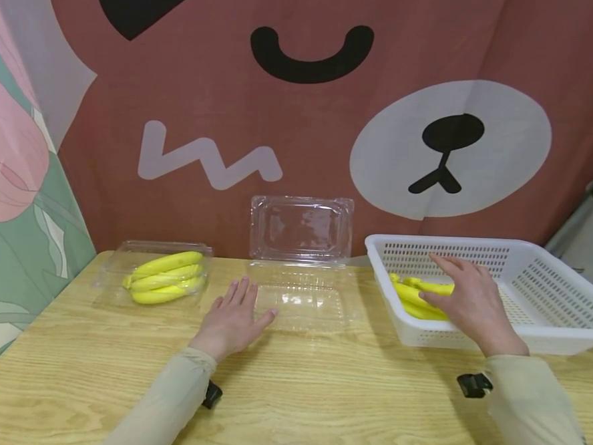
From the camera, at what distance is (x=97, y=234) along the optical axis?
0.71 metres

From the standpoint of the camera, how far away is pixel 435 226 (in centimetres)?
70.0

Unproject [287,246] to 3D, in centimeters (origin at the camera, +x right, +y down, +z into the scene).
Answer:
(-2.1, 5.9, 69.1)

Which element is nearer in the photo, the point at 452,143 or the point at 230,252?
the point at 452,143

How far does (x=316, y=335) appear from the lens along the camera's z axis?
0.56 m

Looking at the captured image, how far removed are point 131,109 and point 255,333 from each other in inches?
19.00

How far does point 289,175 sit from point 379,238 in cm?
23.9

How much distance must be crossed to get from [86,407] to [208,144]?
1.646 ft

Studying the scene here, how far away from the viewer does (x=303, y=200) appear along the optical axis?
659mm

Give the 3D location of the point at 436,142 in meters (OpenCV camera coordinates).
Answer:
(0.243, -0.156, 0.597)

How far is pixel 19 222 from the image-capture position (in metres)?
0.48

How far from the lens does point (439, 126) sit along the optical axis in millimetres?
583

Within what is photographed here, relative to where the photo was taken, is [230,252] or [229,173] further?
[230,252]

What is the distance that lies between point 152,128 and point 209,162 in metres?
0.12

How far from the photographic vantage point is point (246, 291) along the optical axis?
1.823 feet

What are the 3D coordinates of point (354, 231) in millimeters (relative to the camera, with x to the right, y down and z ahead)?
(117, 21, 673)

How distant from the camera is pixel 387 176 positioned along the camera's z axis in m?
0.63

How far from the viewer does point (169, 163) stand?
0.60 m

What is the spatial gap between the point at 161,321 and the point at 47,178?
0.37 metres

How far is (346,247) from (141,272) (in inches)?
16.53

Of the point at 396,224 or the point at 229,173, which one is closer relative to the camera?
the point at 229,173
